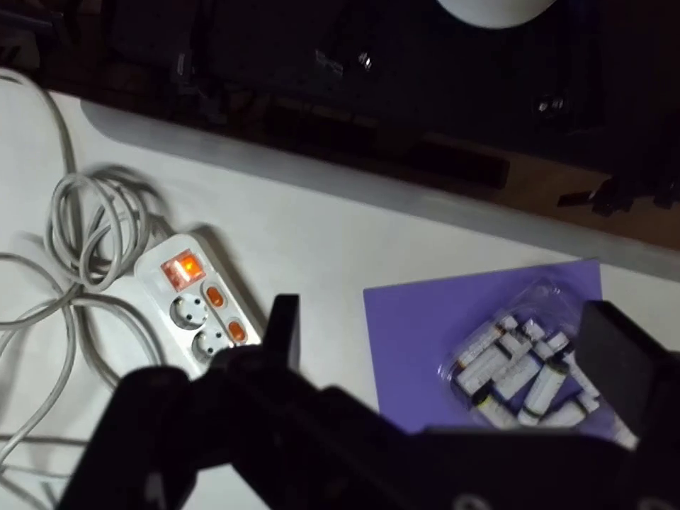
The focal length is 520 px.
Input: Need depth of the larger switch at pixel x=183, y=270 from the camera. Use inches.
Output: 20.8 in
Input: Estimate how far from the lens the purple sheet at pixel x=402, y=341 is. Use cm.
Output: 57.0 cm
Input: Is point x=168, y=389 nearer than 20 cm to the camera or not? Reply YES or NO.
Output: YES
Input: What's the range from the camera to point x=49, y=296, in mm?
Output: 563 mm
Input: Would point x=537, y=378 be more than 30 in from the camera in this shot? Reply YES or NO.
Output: NO
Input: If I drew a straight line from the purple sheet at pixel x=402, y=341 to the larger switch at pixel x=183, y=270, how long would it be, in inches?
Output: 9.6 in
